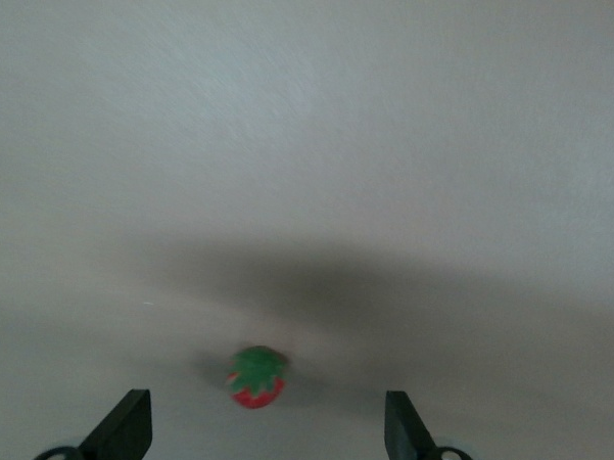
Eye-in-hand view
claw tip to the small red strawberry at 256,376 distance: 39 millimeters
